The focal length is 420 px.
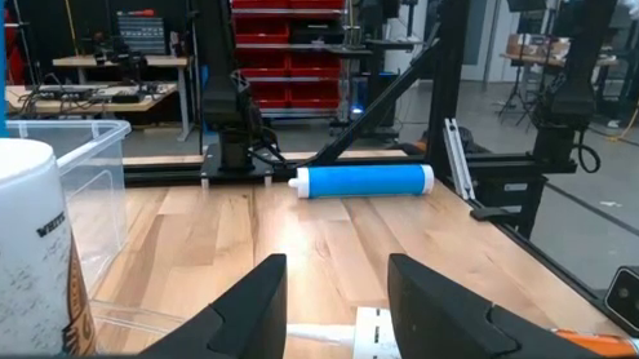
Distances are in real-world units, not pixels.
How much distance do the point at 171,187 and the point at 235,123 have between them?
15.7 centimetres

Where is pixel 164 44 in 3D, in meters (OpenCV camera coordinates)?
(-1.583, -1.372, 4.261)

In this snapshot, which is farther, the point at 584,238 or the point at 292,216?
the point at 584,238

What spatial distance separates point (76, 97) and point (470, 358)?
7.126 feet

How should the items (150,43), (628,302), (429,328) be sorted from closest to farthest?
(429,328) < (628,302) < (150,43)

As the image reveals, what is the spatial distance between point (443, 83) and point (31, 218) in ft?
2.301

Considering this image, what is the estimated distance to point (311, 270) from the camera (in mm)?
469

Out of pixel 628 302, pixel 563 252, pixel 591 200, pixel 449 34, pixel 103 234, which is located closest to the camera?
pixel 628 302

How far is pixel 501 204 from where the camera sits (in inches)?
31.53

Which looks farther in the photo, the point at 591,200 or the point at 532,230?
the point at 591,200

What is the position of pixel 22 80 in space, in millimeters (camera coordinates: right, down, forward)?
(-2706, -901, 3713)

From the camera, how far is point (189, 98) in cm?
440.3

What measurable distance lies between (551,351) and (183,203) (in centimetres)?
63.4

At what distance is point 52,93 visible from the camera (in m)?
1.946

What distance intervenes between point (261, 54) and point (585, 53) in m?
3.943

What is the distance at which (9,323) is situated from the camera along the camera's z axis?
0.095 meters

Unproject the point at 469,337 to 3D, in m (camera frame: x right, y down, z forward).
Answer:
(0.023, 0.025, 0.065)

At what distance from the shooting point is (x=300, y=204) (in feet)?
2.127

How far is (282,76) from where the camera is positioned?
436.3 centimetres

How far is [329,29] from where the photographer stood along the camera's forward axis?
14.390ft

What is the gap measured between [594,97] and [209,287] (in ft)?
2.362

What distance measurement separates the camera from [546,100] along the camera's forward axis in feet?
2.632

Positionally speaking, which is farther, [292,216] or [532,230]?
[532,230]
